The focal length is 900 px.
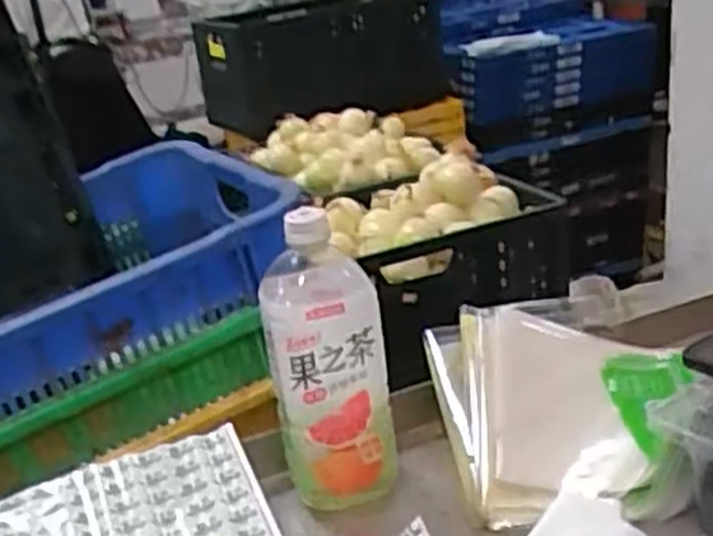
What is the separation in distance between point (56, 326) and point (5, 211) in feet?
1.060

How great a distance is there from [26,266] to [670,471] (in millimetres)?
767

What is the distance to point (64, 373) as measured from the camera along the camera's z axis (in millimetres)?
799

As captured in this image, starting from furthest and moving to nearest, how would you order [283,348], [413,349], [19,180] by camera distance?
1. [413,349]
2. [19,180]
3. [283,348]

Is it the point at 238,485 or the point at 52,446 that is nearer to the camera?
the point at 238,485

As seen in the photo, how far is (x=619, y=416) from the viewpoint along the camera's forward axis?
0.699m

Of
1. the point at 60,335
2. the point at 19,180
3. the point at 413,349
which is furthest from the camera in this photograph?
the point at 413,349

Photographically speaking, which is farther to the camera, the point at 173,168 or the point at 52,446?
the point at 173,168

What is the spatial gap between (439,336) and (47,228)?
522 millimetres

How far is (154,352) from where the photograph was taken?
2.731ft

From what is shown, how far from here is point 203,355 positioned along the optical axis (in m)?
0.851

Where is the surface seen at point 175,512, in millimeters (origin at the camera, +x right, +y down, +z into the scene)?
(-132, 177, 639)

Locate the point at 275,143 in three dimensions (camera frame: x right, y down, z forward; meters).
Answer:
(-0.187, -0.283, 2.116)

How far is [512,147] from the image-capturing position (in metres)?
2.816

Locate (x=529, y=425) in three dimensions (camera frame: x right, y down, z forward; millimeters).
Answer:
(132, 121, 687)

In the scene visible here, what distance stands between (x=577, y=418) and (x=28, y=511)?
41.8 cm

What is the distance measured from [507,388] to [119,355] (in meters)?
0.360

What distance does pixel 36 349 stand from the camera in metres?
0.778

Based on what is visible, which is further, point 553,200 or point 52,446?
point 553,200

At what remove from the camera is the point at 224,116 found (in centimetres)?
245.1

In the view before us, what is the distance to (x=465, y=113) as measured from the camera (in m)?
2.677

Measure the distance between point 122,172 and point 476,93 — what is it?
1741 millimetres

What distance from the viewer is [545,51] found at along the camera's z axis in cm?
285.2
